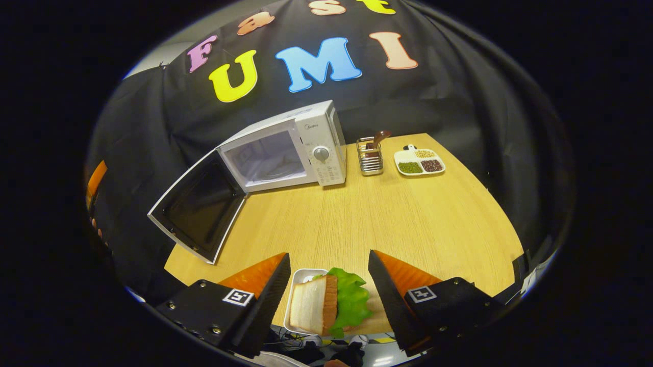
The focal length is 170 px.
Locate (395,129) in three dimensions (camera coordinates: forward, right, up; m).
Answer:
(0.691, 0.322, 0.315)

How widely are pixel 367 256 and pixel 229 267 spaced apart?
1.095 feet

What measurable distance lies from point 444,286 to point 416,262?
21.6 centimetres

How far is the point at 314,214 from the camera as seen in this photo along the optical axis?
0.417m

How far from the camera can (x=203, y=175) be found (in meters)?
0.373

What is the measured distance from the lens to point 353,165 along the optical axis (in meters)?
0.579

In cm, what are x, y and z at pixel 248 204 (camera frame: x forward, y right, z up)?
(52.5, -28.3, -7.0)

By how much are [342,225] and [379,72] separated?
730 millimetres

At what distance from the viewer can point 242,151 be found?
0.515 metres

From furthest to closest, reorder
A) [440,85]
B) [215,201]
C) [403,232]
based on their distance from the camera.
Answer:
[440,85]
[215,201]
[403,232]

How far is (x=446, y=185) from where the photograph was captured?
367 millimetres

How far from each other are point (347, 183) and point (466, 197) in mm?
354

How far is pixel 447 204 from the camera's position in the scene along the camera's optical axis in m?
0.319

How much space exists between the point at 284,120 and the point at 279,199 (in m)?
0.277

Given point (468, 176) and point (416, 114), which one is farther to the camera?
point (416, 114)

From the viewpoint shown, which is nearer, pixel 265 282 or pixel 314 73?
pixel 265 282

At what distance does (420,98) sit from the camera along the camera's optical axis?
57.5 centimetres

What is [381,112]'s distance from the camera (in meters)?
0.652

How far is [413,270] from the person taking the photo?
0.099 metres

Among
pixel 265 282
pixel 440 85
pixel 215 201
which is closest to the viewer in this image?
pixel 265 282

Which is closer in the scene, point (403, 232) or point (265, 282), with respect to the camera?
point (265, 282)

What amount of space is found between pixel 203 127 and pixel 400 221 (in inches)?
42.95

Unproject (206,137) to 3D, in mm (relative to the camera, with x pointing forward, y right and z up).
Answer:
(745, -739, 339)
